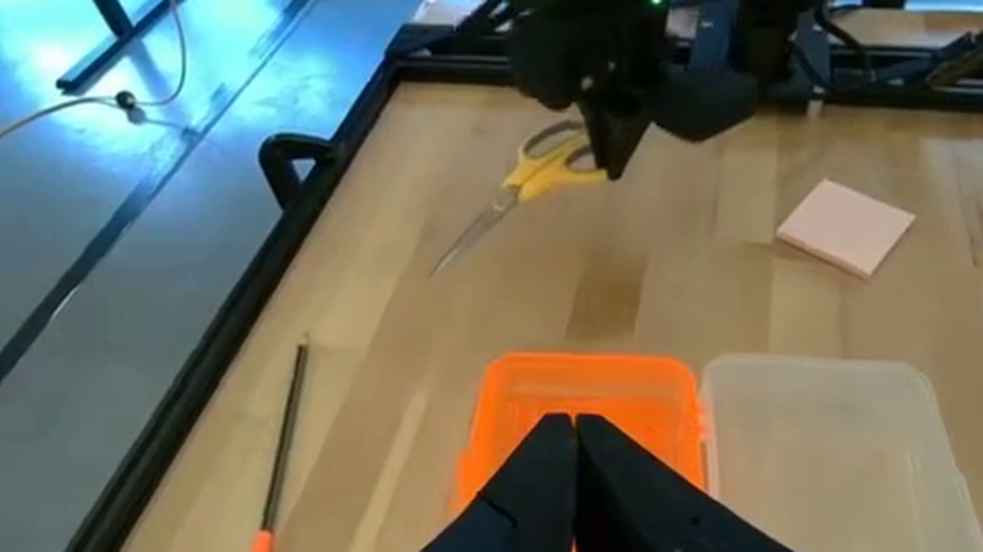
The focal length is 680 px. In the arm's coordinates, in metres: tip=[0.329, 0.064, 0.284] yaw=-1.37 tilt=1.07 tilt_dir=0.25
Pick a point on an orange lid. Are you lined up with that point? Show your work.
Orange lid: pixel (636, 389)
Where the gripper would land if lowered vertically: below the image
Error right in the image ≈ 0.048 m
Error up in the image ≈ 0.207 m
Image right, in the arm's axes = (cos(yaw), sin(yaw)) = (cos(-1.37), sin(-1.37)) = (0.199, -0.980)
Image up, in the arm's axes = (-sin(yaw), cos(yaw)) = (0.980, 0.199)
Move = error right × image right + error up × image up = 0.048 × (0.199, -0.980) + 0.207 × (0.980, 0.199) = (0.212, -0.006) m
Goal = tip + move = (0.329, 0.064) + (0.212, -0.006) = (0.541, 0.058) m
Distance to move = √(0.212² + (-0.006)²) = 0.212 m
Lined up (within 0.02 m)? 0.212 ≥ 0.02, so no
